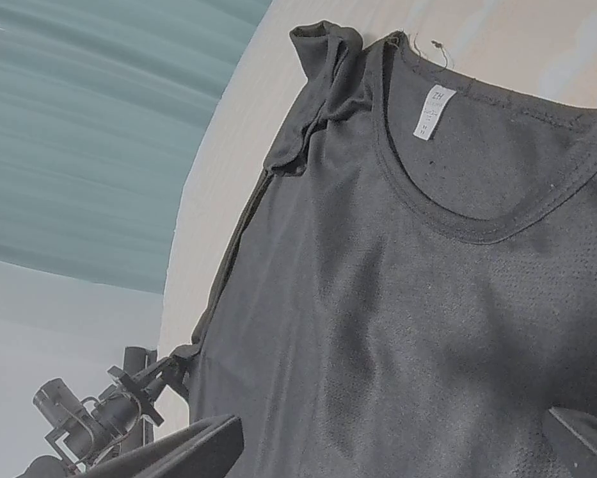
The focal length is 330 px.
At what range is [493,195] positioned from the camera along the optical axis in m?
0.121

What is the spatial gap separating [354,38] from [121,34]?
155.6 cm

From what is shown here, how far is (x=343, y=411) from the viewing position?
0.567ft

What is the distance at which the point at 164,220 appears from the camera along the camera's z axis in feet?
7.014

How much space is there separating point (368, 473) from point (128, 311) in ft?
8.720

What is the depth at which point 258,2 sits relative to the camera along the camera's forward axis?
1.292 m

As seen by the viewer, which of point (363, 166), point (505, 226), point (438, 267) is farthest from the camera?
point (363, 166)

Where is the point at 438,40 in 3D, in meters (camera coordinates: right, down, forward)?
(0.083, -0.130, 0.181)

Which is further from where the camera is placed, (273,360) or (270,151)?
(270,151)

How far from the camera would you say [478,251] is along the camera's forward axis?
122 mm

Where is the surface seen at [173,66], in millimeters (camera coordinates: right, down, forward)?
(-613, -787, 1463)

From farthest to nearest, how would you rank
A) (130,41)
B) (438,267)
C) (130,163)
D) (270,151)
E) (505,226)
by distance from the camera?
1. (130,163)
2. (130,41)
3. (270,151)
4. (438,267)
5. (505,226)

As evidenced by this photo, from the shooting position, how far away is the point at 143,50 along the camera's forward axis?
54.63 inches

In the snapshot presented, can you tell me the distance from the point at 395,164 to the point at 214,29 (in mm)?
1540

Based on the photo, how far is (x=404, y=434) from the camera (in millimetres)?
130

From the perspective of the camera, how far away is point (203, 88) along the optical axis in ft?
5.114

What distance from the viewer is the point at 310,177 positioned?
0.898 ft

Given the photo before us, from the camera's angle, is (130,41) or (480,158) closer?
(480,158)

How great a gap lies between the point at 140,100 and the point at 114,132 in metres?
0.243

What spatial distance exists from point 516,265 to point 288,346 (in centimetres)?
18.5

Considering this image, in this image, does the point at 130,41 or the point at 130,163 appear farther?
the point at 130,163

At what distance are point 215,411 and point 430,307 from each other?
33.5cm

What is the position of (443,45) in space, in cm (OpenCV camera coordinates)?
(8.4, -12.3, 17.6)
